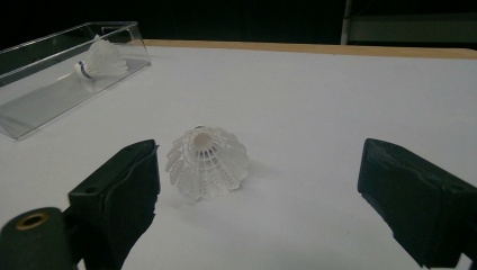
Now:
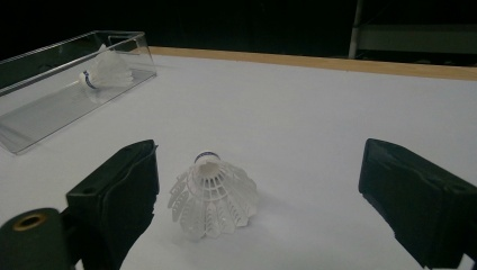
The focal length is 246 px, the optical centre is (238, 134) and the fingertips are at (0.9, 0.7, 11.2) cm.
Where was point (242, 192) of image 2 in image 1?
[234, 159]
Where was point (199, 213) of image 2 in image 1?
[195, 180]
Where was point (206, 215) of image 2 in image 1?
[201, 182]
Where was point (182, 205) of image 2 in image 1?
[179, 171]
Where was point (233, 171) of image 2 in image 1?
[225, 140]
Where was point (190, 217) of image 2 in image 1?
[187, 182]
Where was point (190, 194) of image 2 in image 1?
[186, 162]
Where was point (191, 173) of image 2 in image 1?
[187, 144]
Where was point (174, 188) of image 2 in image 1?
[171, 154]
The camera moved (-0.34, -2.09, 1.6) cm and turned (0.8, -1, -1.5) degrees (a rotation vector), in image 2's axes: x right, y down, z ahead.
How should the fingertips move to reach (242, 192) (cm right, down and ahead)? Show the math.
Same point in image 1: (234, 159)
Lens distortion: small
Without the rotation = (234, 159) rotated by (-0.8, 1, 1.5) degrees = (238, 162)
Shift in y = 162 - 192 = -30 px
Pixels from centre = 162 - 134 = 28 px
Depth = (focal length * move down - pixels from centre * move ahead) / shift = (246 * (-2.09) - 28 * 1.6) / (-30) = (-514.14 - 44.8) / (-30) = -558.94 / (-30) = 18.6 cm
Right of the camera = (x - centre x) * depth / focal length = (242 - 238) * 18.6 / 246 = 0.3 cm
Down from the camera = (y - centre y) * depth / focal length = (192 - 134) * 18.6 / 246 = 4.4 cm
Offset = (right, down, depth) - fingertips = (0.3, 4.4, 18.6) - (0.9, 0.7, 11.2) = (-0.6, 3.7, 7.4) cm
Between the fingers? no
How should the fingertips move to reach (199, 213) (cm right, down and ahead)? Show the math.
Same point in image 1: (195, 180)
Lens distortion: small
Without the rotation = (195, 180) rotated by (-0.8, 1, 1.5) degrees = (198, 182)
Shift in y = 182 - 213 = -31 px
Pixels from centre = 182 - 134 = 48 px
Depth = (focal length * move down - pixels from centre * move ahead) / shift = (246 * (-2.09) - 48 * 1.6) / (-31) = (-514.14 - 76.8) / (-31) = -590.94 / (-31) = 19.1 cm
Right of the camera = (x - centre x) * depth / focal length = (199 - 238) * 19.1 / 246 = -3.0 cm
Down from the camera = (y - centre y) * depth / focal length = (213 - 134) * 19.1 / 246 = 6.1 cm
Offset = (right, down, depth) - fingertips = (-3.0, 6.1, 19.1) - (0.9, 0.7, 11.2) = (-3.9, 5.4, 7.9) cm
Between the fingers? no
